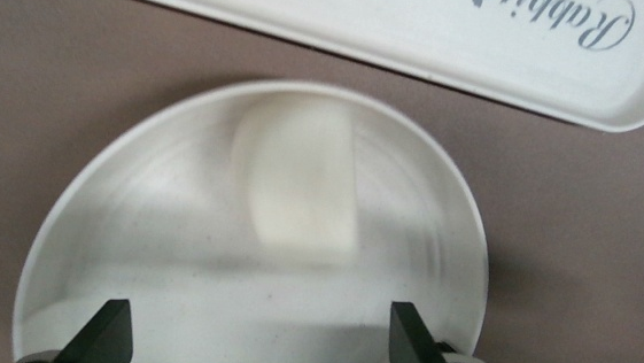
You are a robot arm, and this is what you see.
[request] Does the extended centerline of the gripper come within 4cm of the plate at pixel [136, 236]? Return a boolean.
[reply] False
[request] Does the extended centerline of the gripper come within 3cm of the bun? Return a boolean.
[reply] False
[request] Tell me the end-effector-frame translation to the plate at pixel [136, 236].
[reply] Left 5.2cm; up 2.9cm; forward 2.1cm
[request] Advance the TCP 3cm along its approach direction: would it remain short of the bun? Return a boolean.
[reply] False
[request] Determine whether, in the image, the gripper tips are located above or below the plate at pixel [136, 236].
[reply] Below
